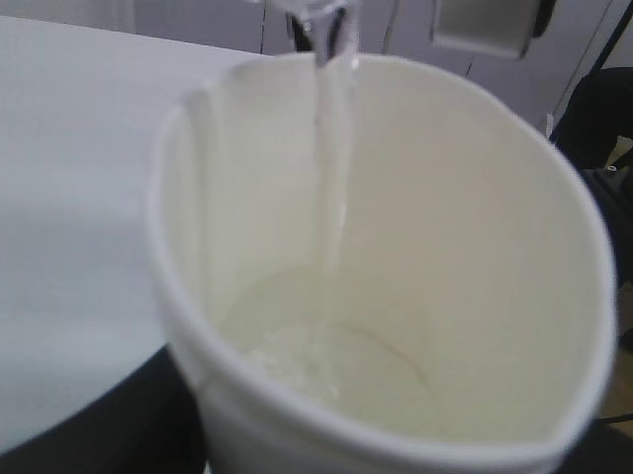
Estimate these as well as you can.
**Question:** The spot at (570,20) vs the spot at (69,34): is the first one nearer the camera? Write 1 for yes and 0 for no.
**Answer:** 0

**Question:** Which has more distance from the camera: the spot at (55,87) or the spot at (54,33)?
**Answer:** The spot at (54,33).

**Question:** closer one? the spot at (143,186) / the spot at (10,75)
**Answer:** The spot at (143,186).

